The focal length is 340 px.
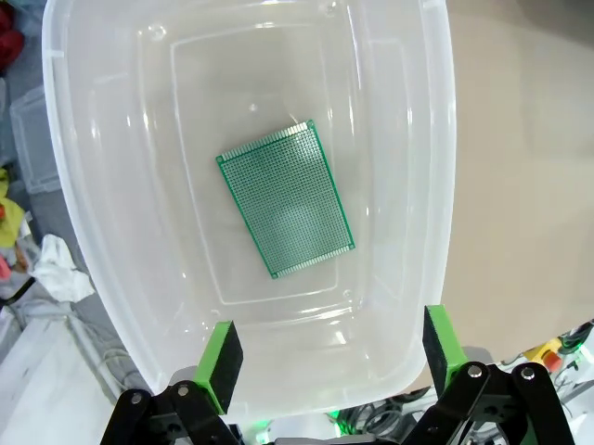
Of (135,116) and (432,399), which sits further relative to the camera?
(432,399)

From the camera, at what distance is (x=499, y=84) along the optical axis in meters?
0.254

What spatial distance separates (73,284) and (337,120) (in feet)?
4.859

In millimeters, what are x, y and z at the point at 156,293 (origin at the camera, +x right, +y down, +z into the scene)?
(-114, 54, 254)

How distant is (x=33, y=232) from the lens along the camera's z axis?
3.690ft

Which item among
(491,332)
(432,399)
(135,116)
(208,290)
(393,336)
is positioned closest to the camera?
(135,116)

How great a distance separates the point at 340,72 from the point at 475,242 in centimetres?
22.0

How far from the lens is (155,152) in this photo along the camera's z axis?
0.812 feet

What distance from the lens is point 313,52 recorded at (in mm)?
231

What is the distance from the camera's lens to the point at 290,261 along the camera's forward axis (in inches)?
11.81

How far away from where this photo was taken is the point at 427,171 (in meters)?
0.190

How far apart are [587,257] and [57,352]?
1.829 m

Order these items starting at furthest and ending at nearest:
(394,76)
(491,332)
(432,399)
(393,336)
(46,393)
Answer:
1. (46,393)
2. (432,399)
3. (491,332)
4. (393,336)
5. (394,76)

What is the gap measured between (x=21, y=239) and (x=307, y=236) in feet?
4.533

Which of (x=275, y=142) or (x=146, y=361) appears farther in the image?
(x=275, y=142)

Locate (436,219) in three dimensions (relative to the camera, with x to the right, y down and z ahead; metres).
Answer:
(0.084, -0.005, 0.192)

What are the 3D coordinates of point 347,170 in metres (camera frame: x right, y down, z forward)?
(0.041, -0.047, 0.272)

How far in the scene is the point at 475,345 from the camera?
388mm

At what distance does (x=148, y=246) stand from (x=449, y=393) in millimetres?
240

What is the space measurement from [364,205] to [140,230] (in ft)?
0.609

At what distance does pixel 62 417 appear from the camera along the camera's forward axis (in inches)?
41.54

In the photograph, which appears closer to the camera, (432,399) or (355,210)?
(355,210)

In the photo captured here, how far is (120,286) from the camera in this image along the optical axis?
195 millimetres
